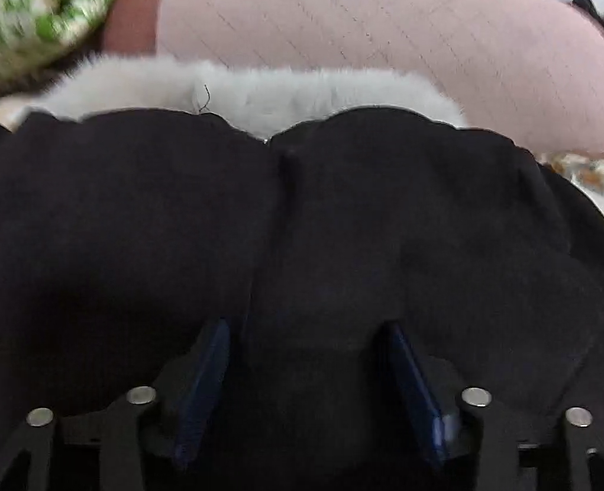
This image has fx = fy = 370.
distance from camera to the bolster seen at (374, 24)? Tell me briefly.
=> I'd estimate 32.5 centimetres.
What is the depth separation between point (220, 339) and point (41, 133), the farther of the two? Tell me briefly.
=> Around 3.9 centimetres deeper.
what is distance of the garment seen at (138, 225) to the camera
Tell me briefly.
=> Estimated at 12.2 centimetres.
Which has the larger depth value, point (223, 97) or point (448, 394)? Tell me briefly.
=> My answer is point (223, 97).
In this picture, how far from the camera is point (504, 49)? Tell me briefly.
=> About 33.2 centimetres from the camera.
